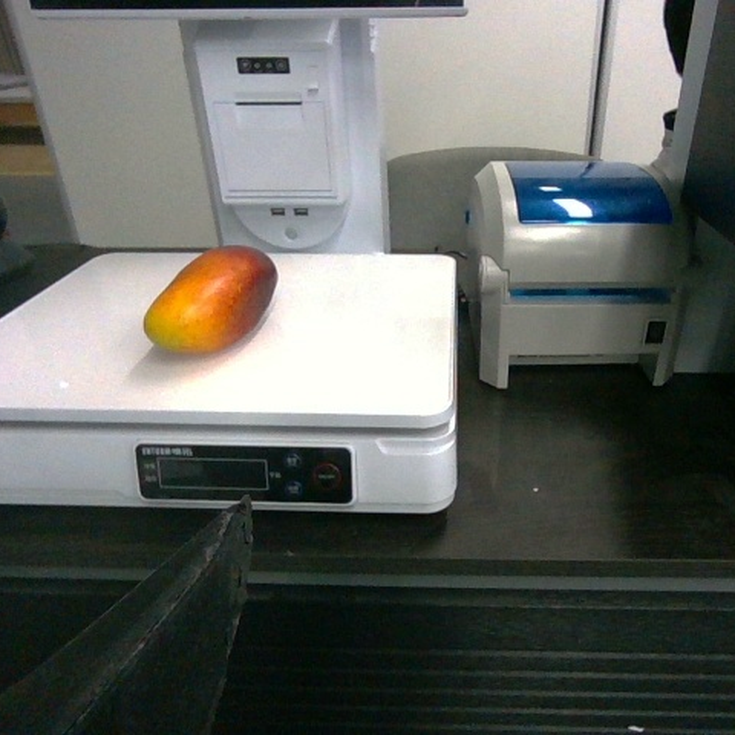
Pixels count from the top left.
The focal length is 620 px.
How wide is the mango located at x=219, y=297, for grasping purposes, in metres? 0.060 metres
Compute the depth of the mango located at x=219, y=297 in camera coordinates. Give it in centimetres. 40.3 centimetres, roughly.
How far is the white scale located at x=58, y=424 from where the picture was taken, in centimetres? 37.2 centimetres, roughly.
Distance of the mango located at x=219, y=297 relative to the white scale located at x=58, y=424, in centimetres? I'd say 12.2 centimetres.
